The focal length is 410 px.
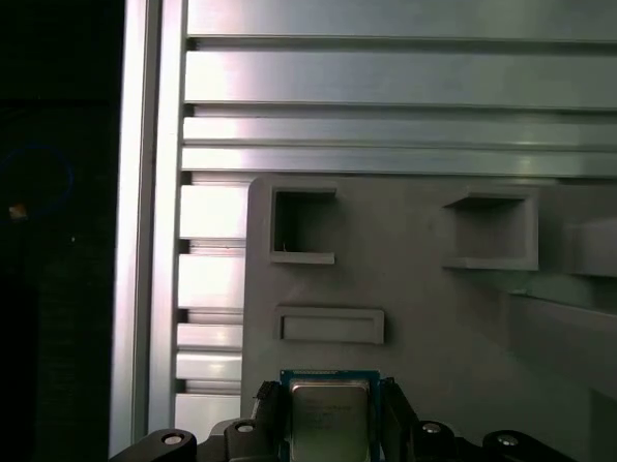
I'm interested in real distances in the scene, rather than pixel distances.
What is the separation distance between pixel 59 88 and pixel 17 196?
323 mm

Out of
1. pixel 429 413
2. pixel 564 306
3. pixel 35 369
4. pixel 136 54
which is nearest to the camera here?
pixel 564 306

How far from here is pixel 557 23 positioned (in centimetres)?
23.9

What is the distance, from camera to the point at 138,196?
237 mm

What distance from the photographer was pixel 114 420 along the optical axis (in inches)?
9.06

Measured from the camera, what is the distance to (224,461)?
3.90 inches

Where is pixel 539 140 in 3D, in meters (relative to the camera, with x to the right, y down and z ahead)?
(0.134, -0.053, 0.236)

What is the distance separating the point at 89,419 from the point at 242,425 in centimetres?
119.5

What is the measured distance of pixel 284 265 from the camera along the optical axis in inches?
8.93

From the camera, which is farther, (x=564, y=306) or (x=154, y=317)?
(x=154, y=317)

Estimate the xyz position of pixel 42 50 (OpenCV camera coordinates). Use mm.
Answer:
(-743, -507, 1136)

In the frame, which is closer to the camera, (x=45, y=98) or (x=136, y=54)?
(x=136, y=54)

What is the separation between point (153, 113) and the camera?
0.797 feet

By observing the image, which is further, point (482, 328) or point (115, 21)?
point (115, 21)

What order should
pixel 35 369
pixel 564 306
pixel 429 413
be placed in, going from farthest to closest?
pixel 35 369 > pixel 429 413 > pixel 564 306

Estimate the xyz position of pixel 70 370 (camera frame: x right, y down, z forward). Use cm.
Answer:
(-63.7, 37.4, 107.9)

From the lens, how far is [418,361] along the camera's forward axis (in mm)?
223

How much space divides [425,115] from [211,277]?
0.511ft

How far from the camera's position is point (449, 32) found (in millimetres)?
239

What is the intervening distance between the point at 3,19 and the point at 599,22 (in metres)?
1.447

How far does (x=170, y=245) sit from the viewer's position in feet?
0.774

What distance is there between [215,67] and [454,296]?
19.0 centimetres

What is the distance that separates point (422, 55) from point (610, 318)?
0.555ft
